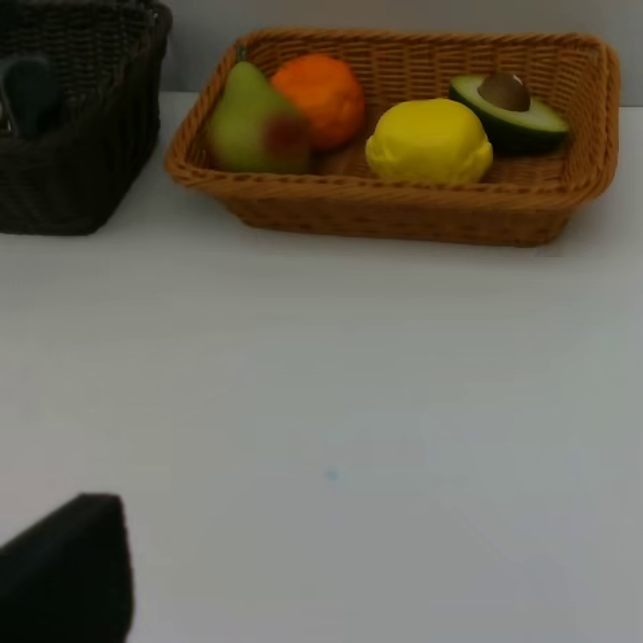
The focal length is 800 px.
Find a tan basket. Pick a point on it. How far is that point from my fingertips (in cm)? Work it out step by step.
Where the fingertips would meet: pixel (458, 534), depth ~ 12.0 cm
Tan basket: pixel (403, 216), depth ~ 53.4 cm
Ahead = object depth - fingertip depth = 53.4 - 12.0 = 41.4 cm
Right of the fingertips ~ -2.0 cm
Down from the fingertips ~ -10.4 cm
Total distance = sqrt(ahead**2 + right**2 + down**2) = sqrt(41.4**2 + (-2.0)**2 + (-10.4)**2) = 42.7 cm
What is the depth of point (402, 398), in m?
0.47
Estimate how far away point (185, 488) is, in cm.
43.7
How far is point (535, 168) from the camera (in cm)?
60.3
